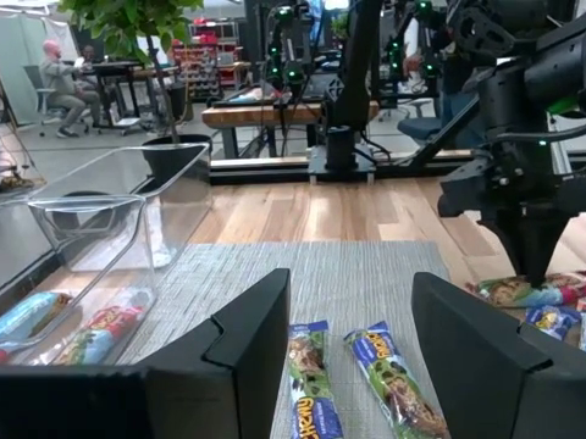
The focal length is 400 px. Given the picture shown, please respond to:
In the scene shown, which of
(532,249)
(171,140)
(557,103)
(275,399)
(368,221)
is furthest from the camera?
(171,140)

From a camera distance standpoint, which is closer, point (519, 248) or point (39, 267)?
point (519, 248)

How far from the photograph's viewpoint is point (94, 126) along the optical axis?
4724 millimetres

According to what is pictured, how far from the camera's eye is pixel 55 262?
51.5cm

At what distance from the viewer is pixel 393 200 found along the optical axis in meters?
0.633

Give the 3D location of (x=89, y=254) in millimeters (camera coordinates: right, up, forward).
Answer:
(-243, -42, 494)

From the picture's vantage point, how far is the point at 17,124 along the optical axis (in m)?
4.310

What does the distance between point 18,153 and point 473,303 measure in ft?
15.290

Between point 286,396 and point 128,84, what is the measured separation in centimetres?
503.4

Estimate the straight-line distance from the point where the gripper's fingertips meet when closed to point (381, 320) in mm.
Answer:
277

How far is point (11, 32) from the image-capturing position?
4.161 meters

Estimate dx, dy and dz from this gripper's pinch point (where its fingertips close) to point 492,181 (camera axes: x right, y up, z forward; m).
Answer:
(0.149, 0.052, 0.210)

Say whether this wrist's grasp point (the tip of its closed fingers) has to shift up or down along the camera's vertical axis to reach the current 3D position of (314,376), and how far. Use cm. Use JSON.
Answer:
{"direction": "down", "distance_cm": 9.5}

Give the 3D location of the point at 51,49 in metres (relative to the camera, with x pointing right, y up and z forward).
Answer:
(-2.529, 1.797, 4.355)

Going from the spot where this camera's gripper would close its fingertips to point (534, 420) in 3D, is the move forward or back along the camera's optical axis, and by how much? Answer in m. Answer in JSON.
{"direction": "back", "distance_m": 0.054}

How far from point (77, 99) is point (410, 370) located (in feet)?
16.803

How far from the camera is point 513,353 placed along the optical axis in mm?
61

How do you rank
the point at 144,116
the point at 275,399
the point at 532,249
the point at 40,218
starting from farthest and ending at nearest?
1. the point at 144,116
2. the point at 40,218
3. the point at 532,249
4. the point at 275,399

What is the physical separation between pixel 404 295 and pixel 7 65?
16.657ft

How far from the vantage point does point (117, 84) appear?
4644 mm

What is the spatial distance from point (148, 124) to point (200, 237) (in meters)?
4.592

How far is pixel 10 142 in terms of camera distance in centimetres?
411.1

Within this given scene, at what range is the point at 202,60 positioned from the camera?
4035mm

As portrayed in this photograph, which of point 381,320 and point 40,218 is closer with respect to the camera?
point 381,320

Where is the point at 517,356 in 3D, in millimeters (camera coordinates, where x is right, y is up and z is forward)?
(36, -22, 60)

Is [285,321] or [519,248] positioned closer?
[285,321]

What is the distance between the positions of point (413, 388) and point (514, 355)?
0.769 feet
